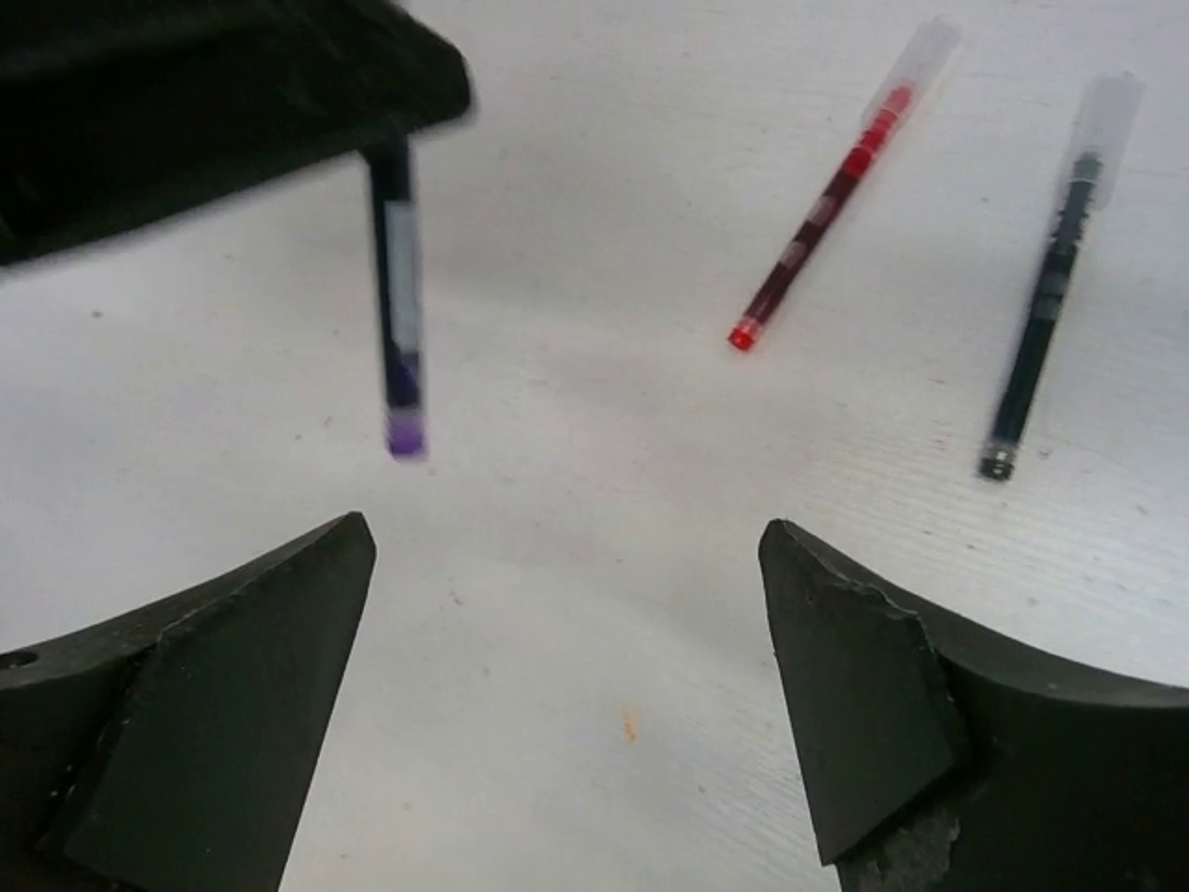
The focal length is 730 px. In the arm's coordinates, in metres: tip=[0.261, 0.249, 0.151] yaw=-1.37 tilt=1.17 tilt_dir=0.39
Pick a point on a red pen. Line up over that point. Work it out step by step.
Red pen: at (918, 65)
Going straight down, the gripper lands at: (720, 582)
Error right in the picture ~ 0.086 m
Error up in the picture ~ 0.190 m
Picture right, in the arm's axes = (cos(yaw), sin(yaw)) = (cos(-1.37), sin(-1.37)) = (0.199, -0.980)
Picture up, in the arm's axes = (-sin(yaw), cos(yaw)) = (0.980, 0.199)
Move = error right * picture right + error up * picture up = 0.086 * (0.199, -0.980) + 0.190 * (0.980, 0.199) = (0.203, -0.046) m
Target = tip + move = (0.261, 0.249) + (0.203, -0.046) = (0.464, 0.203) m
Length of the move = sqrt(0.203**2 + (-0.046)**2) = 0.208 m
Lined up before moving (within 0.02 m)? 0.208 >= 0.02, so no
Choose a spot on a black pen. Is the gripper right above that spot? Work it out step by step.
Black pen: at (1111, 97)
Going straight down, the gripper lands at: (720, 582)
Error right in the picture ~ 0.143 m
Error up in the picture ~ 0.159 m
Picture right, in the arm's axes = (cos(yaw), sin(yaw)) = (cos(-1.37), sin(-1.37)) = (0.199, -0.980)
Picture up, in the arm's axes = (-sin(yaw), cos(yaw)) = (0.980, 0.199)
Move = error right * picture right + error up * picture up = 0.143 * (0.199, -0.980) + 0.159 * (0.980, 0.199) = (0.184, -0.108) m
Target = tip + move = (0.261, 0.249) + (0.184, -0.108) = (0.445, 0.141) m
Length of the move = sqrt(0.184**2 + (-0.108)**2) = 0.213 m
Lined up (within 0.02 m)? 0.213 >= 0.02, so no
